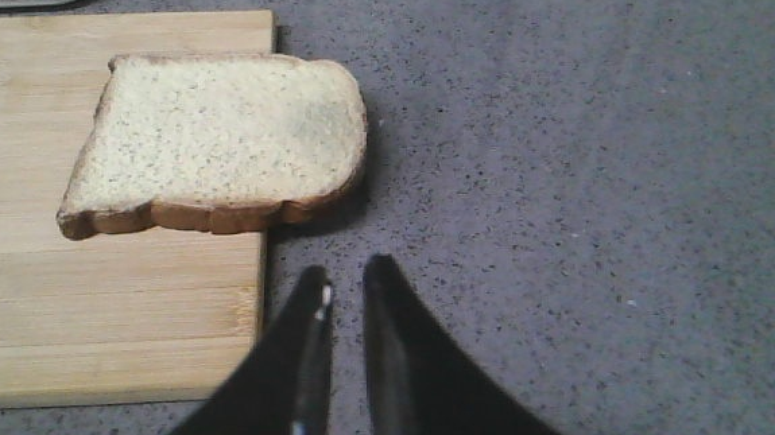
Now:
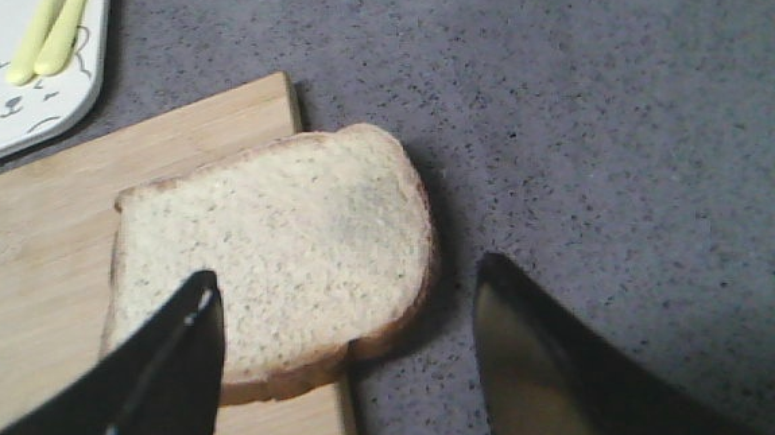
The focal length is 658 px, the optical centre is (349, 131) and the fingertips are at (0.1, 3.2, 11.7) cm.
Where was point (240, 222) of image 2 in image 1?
[215, 103]
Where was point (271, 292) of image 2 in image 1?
[230, 156]
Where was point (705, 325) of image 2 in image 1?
[537, 265]
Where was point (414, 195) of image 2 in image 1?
[358, 120]
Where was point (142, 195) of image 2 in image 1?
[134, 63]
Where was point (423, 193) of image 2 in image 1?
[366, 121]
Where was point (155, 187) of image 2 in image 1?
[148, 60]
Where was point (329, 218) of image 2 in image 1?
[288, 118]
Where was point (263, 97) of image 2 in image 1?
[250, 24]
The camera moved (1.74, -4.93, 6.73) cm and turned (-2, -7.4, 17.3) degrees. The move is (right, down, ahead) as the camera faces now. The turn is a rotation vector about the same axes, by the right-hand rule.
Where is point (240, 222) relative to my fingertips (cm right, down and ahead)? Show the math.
Match in image 1: (215, 103)
Lens distortion: small
Without the rotation = (215, 103) rotated by (2, 7.4, -17.3) degrees = (295, 109)
Shift in y = 109 - 222 = -113 px
Pixels from centre = 109 - 131 = -22 px
Depth = (focal length * move down - pixels from centre * move ahead) / shift = (658 * (-4.93) - (-22) * 6.73) / (-113) = (-3243.94 - (-148.06)) / (-113) = -3095.88 / (-113) = 27.4 cm
Right of the camera = (x - centre x) * depth / focal length = (240 - 349) * 27.4 / 658 = -4.5 cm
Down from the camera = (y - centre y) * depth / focal length = (222 - 131) * 27.4 / 658 = 3.8 cm
Offset = (right, down, depth) - fingertips = (-4.5, 3.8, 27.4) - (0.1, 3.2, 11.7) = (-4.6, 0.6, 15.7) cm
If I closed now, would that point be between the fingertips? no
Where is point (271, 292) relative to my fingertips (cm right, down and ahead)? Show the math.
Match in image 1: (230, 156)
Lens distortion: small
Without the rotation = (230, 156) rotated by (2, 7.4, -17.3) degrees = (324, 154)
Shift in y = 154 - 292 = -138 px
Pixels from centre = 154 - 131 = 23 px
Depth = (focal length * move down - pixels from centre * move ahead) / shift = (658 * (-4.93) - 23 * 6.73) / (-138) = (-3243.94 - 154.79) / (-138) = -3398.73 / (-138) = 24.6 cm
Right of the camera = (x - centre x) * depth / focal length = (271 - 349) * 24.6 / 658 = -2.9 cm
Down from the camera = (y - centre y) * depth / focal length = (292 - 131) * 24.6 / 658 = 6.0 cm
Offset = (right, down, depth) - fingertips = (-2.9, 6.0, 24.6) - (0.1, 3.2, 11.7) = (-3.0, 2.8, 12.9) cm
If I closed now, would that point be between the fingertips? no
